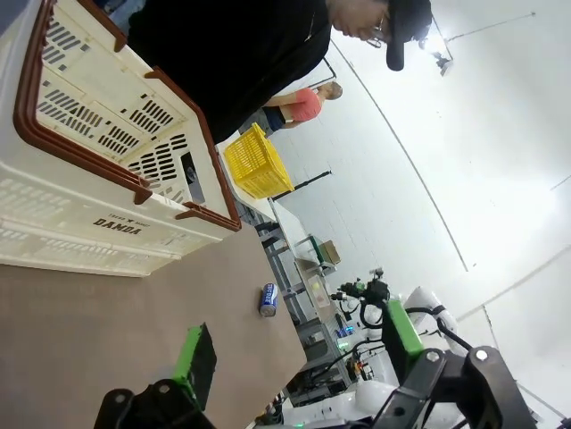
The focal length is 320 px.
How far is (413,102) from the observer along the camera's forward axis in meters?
3.88

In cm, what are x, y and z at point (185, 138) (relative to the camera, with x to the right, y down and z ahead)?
(-17.1, -15.0, 55.3)

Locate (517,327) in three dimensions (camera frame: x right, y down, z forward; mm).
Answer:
(3312, 1476, 3478)

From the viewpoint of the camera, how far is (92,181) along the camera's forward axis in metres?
0.24

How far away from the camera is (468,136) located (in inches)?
143.46

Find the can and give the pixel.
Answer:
(266,301)

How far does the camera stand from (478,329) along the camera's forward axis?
3628 millimetres

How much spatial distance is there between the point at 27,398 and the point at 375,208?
415.9 centimetres

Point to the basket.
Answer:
[99, 171]

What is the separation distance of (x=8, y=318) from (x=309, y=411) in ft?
3.35

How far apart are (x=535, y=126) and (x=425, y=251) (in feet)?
7.86

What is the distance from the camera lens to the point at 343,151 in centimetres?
421.9

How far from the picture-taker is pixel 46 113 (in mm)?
398

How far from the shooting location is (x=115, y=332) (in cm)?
45.3

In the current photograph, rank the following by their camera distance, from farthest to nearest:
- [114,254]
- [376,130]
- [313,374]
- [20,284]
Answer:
[376,130] → [313,374] → [114,254] → [20,284]

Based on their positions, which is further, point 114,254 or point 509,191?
point 509,191

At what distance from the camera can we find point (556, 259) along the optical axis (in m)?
3.26

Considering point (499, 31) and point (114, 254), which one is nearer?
point (114, 254)

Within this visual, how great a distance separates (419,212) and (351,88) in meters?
1.92
